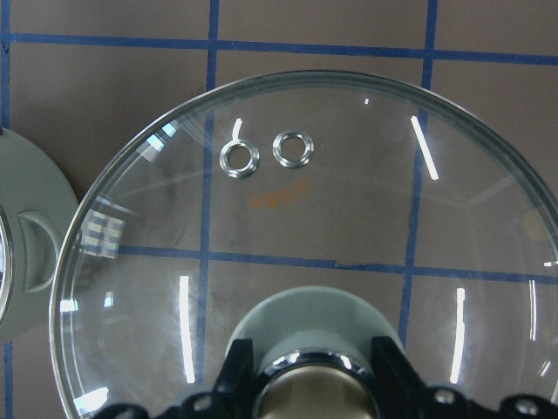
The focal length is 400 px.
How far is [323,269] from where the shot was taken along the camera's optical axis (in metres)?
0.430

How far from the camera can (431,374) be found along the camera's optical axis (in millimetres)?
401

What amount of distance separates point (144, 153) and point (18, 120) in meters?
0.375

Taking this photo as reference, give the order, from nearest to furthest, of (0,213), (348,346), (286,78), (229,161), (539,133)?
1. (348,346)
2. (286,78)
3. (229,161)
4. (0,213)
5. (539,133)

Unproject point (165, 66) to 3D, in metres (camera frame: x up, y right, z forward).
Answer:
(0.156, -0.133, 0.450)

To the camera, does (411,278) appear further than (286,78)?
Yes

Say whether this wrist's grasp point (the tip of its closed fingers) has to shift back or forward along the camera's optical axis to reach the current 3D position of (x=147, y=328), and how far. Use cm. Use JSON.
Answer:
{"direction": "forward", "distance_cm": 5.8}

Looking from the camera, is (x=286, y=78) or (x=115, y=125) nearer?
(x=286, y=78)

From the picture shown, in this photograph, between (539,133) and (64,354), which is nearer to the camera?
(64,354)

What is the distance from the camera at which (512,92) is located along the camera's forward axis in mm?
431

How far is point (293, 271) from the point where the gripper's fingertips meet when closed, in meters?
0.258

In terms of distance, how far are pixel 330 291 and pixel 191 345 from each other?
0.120 metres

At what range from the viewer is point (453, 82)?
43.4 cm

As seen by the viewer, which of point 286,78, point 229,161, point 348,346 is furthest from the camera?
point 229,161

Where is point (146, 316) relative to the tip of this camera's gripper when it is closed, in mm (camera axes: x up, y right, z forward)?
(1, -86, 59)

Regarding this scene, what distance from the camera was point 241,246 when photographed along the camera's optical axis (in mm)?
393

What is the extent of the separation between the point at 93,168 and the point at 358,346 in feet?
1.378

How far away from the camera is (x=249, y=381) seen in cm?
13.8

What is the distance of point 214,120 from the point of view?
7.54 inches

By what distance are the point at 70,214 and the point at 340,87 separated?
35.7 cm

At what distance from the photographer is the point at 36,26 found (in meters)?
0.453

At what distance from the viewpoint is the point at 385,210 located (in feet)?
1.458

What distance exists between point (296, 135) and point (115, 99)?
0.327 m

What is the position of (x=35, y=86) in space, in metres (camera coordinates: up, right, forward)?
(0.138, -0.286, 0.461)

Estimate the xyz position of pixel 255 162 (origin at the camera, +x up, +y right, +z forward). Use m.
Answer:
(0.024, -0.016, 0.220)

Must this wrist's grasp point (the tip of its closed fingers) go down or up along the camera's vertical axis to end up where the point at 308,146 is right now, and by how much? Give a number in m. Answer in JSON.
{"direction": "up", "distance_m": 0.093}

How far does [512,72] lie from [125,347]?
0.450 metres
